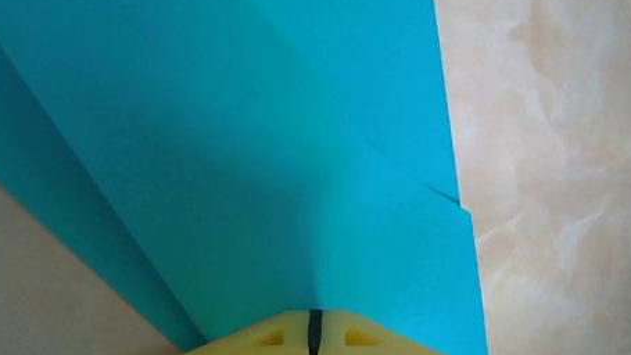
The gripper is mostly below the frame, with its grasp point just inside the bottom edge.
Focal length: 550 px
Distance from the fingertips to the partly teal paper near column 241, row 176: 0.033 meters.
